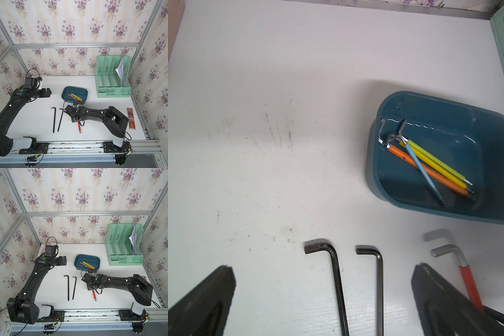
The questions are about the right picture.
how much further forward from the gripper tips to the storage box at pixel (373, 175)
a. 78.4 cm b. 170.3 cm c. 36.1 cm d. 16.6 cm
d
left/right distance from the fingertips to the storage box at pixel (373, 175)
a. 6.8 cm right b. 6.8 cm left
a
